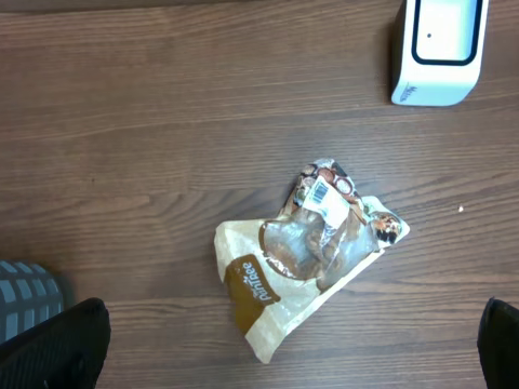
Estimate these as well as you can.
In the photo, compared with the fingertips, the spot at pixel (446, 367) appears lower.
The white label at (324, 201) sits 28.6 centimeters from the gripper's fingertips.
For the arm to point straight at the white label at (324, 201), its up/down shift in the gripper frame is 9.9 centimeters down.
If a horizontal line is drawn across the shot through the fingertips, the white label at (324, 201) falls above it.
